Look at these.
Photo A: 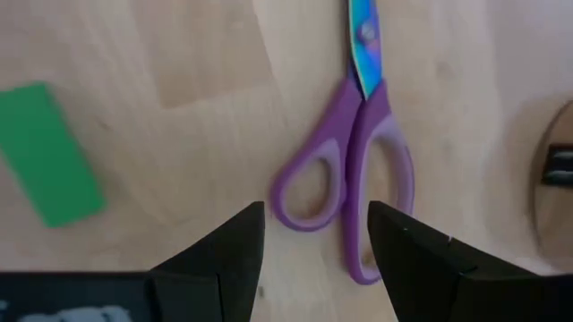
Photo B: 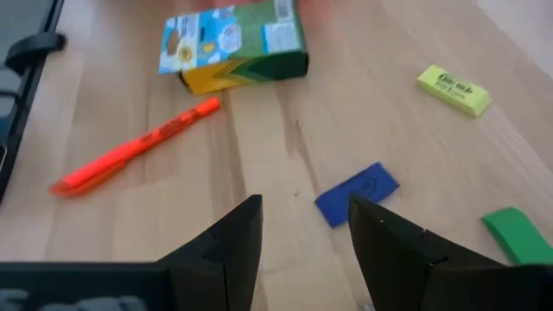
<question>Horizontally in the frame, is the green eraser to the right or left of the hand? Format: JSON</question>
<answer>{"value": "right"}</answer>
